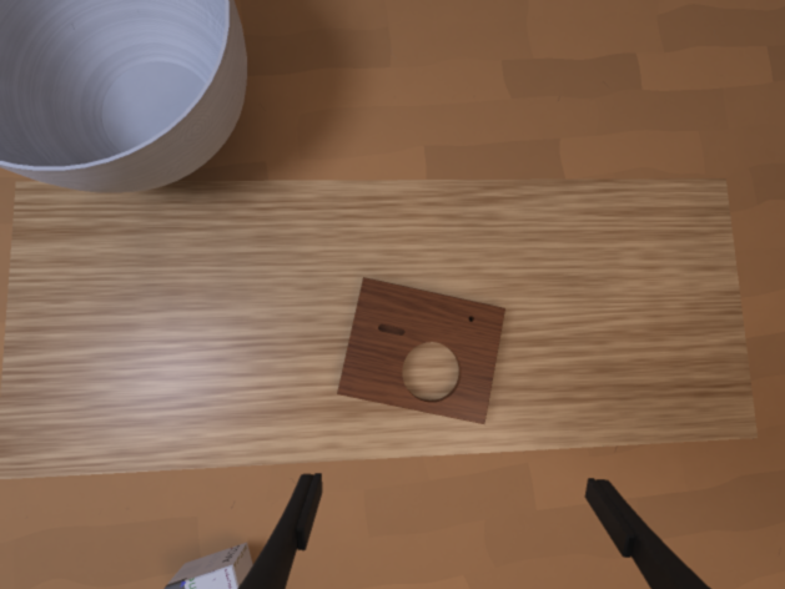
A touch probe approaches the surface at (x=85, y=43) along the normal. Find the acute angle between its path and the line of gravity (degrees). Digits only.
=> 46
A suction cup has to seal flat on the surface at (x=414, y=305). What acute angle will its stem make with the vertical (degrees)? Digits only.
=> 0
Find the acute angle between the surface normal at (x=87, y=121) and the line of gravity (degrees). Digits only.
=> 37
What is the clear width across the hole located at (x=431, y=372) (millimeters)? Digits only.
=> 43
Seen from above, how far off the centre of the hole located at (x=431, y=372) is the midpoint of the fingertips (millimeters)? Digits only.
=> 26
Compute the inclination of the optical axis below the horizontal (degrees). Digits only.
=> 83
